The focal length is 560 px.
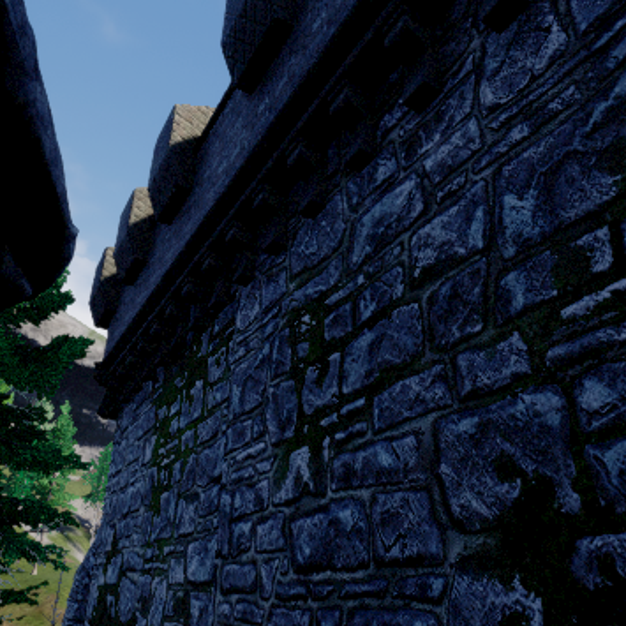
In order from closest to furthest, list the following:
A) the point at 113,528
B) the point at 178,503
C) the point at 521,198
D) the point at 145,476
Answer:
the point at 521,198
the point at 178,503
the point at 145,476
the point at 113,528

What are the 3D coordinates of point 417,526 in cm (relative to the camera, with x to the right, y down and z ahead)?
(76, 152, 392)

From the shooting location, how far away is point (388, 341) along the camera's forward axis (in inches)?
188

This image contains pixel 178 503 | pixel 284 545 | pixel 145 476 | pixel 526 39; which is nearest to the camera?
pixel 526 39

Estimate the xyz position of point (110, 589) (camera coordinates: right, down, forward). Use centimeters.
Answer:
(-388, 542, 1145)

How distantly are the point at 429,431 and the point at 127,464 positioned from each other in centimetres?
1002

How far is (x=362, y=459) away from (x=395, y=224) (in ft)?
6.88

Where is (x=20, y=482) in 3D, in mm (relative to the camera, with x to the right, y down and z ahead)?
(-32529, 19238, 67907)

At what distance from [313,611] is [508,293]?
326 centimetres

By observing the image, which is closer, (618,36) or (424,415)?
(618,36)

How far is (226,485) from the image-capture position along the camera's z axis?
730cm

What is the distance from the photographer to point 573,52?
3588mm

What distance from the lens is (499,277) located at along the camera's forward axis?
373 cm

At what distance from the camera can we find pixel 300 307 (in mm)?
6513

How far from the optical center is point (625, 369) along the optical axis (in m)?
2.75

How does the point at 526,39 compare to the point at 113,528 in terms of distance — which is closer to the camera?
the point at 526,39

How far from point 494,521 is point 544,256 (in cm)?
167

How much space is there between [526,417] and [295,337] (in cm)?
353

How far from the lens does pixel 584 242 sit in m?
3.17

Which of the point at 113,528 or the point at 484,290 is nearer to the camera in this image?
the point at 484,290

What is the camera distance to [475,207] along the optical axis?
414cm

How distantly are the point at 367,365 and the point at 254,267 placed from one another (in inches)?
142

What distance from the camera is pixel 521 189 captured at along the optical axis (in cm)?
374
